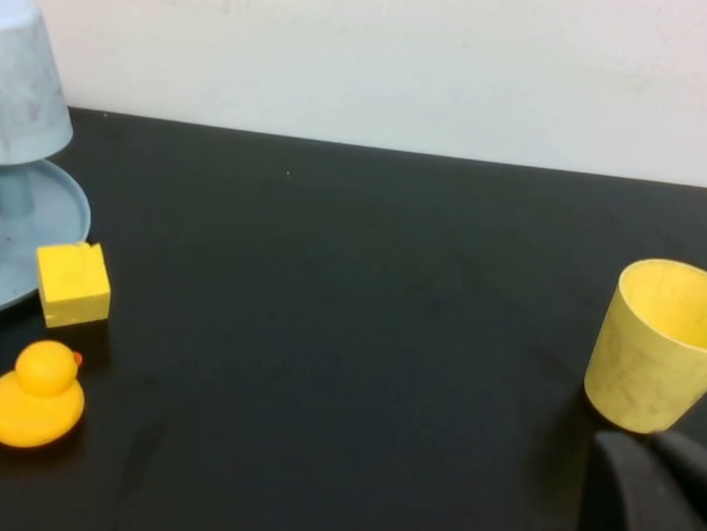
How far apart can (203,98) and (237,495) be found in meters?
0.32

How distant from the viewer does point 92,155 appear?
50.1 centimetres

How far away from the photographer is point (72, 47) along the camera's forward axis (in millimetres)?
523

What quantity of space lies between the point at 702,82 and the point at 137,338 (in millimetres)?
438

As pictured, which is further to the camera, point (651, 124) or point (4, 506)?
point (651, 124)

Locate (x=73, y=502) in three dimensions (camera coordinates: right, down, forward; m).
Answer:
(-0.117, 0.099, 0.313)

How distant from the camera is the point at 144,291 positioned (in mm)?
413

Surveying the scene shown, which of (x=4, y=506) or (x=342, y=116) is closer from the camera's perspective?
(x=4, y=506)

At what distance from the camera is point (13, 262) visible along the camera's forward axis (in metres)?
0.41

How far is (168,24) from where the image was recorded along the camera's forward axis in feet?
1.69

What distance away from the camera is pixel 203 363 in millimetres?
383

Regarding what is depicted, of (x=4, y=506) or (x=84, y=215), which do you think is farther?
(x=84, y=215)

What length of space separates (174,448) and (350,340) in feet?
0.38

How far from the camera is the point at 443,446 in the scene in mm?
374

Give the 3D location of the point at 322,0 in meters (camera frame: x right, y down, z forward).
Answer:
(-0.021, -0.177, 0.510)

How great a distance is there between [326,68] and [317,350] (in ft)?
0.76

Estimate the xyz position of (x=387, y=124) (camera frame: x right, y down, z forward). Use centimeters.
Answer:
(2.6, -10.6, 57.2)

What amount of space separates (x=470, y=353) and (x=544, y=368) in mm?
42

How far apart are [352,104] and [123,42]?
0.544 ft

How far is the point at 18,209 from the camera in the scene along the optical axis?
42.8 centimetres

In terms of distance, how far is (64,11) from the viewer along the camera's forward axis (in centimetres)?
50.8
